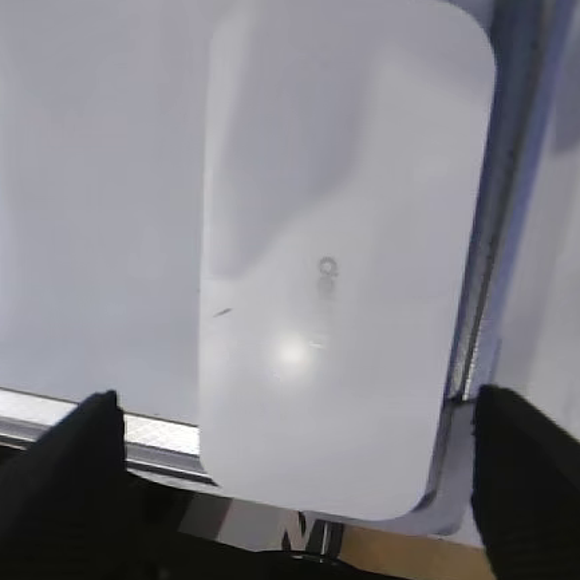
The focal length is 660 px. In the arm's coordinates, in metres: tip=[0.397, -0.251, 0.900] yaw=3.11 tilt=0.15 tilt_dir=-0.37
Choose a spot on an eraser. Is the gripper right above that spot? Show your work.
Eraser: pixel (346, 252)
Where the gripper would land: (315, 335)
Gap right in the picture ≈ 0.006 m
Gap up in the picture ≈ 0.020 m
Picture right, in the arm's axes = (cos(yaw), sin(yaw)) = (cos(3.11), sin(3.11)) = (-1.000, 0.032)
Picture up, in the arm's axes = (-sin(yaw), cos(yaw)) = (-0.032, -1.000)
Move = gap right × picture right + gap up × picture up = 0.006 × (-1.000, 0.032) + 0.020 × (-0.032, -1.000) = (-0.007, -0.020) m
New position = tip + move = (0.397, -0.251) + (-0.007, -0.020) = (0.390, -0.271) m
Length of the move = √((-0.007)² + (-0.020)²) = 0.021 m
Lined up (within 0.02 m)? 0.021 ≥ 0.02, so no
